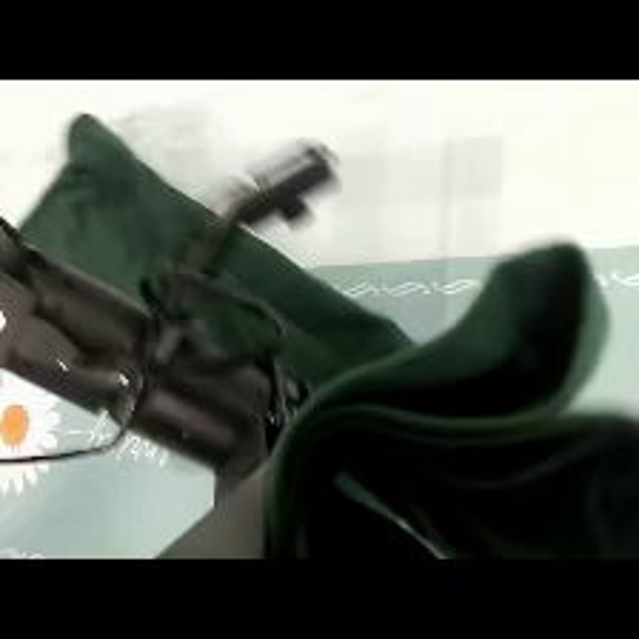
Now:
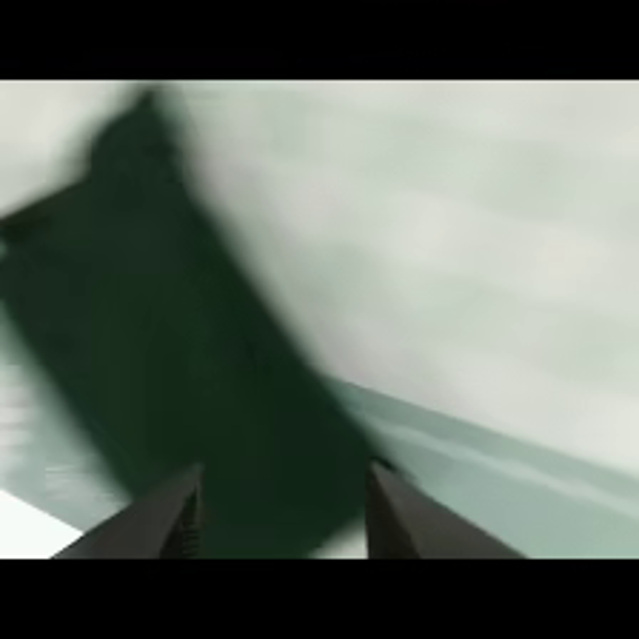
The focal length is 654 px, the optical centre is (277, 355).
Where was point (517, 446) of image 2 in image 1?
[442, 266]
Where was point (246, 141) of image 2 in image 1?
[199, 122]
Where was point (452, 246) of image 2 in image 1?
[357, 135]
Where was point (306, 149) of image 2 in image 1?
[242, 110]
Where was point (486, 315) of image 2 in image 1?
[393, 174]
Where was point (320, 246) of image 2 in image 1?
[262, 172]
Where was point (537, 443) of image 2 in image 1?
[457, 258]
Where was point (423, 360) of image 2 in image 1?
[354, 227]
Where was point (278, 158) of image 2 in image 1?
[223, 124]
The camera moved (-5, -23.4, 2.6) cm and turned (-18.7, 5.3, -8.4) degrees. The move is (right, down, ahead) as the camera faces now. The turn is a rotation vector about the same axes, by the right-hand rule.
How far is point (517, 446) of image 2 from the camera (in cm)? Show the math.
Match in image 1: (442, 266)
Lens distortion: small
With the camera's turn undone = (442, 266) rotated by (18.7, -5.3, 8.4) degrees = (420, 59)
Parallax in y = 59 - 446 = -387 px
Pixels from centre = 59 - 355 = -296 px
Depth = (focal length * move down - pixels from centre * move ahead) / parallax = (654 * (-23.4) - (-296) * 2.6) / (-387) = (-15303.6 - (-769.6)) / (-387) = -14534 / (-387) = 37.6 cm
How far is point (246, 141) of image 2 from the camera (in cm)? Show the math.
Match in image 1: (199, 122)
Lens distortion: small
With the camera's turn undone = (199, 122) rotated by (18.7, -5.3, 8.4) degrees = (175, -184)
Parallax in y = -184 - 141 = -325 px
Pixels from centre = -184 - 355 = -539 px
Depth = (focal length * move down - pixels from centre * move ahead) / parallax = (654 * (-23.4) - (-539) * 2.6) / (-325) = (-15303.6 - (-1401.4)) / (-325) = -13902.2 / (-325) = 42.8 cm
